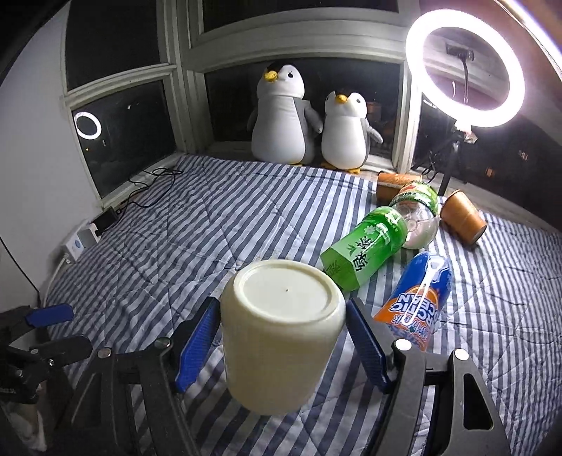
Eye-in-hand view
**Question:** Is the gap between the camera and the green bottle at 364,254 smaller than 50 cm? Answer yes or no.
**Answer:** yes

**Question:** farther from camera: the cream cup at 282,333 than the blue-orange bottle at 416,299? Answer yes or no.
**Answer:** no

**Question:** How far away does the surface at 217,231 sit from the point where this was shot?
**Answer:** about 36.0 cm

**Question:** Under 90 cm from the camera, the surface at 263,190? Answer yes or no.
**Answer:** yes

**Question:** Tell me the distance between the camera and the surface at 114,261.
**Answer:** about 31.8 cm

